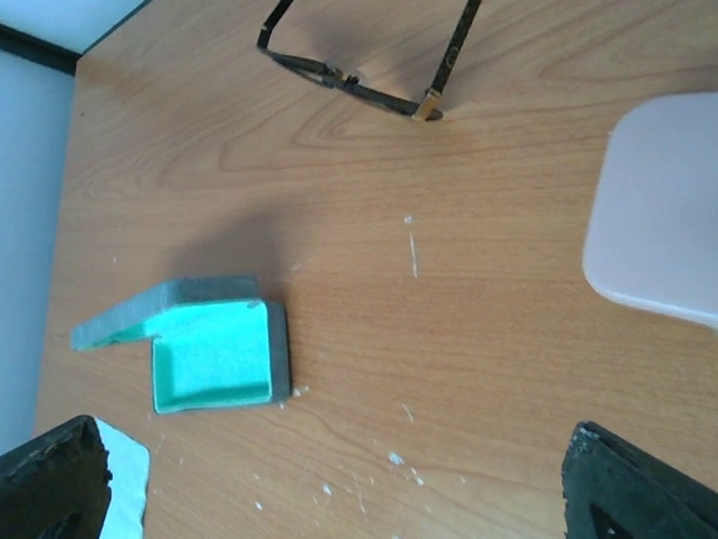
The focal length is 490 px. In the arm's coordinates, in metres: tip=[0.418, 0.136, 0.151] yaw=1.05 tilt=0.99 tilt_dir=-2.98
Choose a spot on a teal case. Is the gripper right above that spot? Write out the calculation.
Teal case: pixel (219, 339)
Where the gripper would land: (581, 406)
Gap right in the picture ~ -0.252 m
Gap up in the picture ~ 0.042 m
Picture right, in the arm's axes = (cos(yaw), sin(yaw)) = (cos(1.05), sin(1.05)) = (0.498, 0.867)
Picture up, in the arm's axes = (-sin(yaw), cos(yaw)) = (-0.867, 0.498)
Move = gap right * picture right + gap up * picture up = -0.252 * (0.498, 0.867) + 0.042 * (-0.867, 0.498) = (-0.162, -0.198) m
Target = tip + move = (0.418, 0.136) + (-0.162, -0.198) = (0.256, -0.062) m
Length of the move = sqrt((-0.162)**2 + (-0.198)**2) = 0.256 m
Lined up (within 0.02 m)? 0.256 >= 0.02, so no
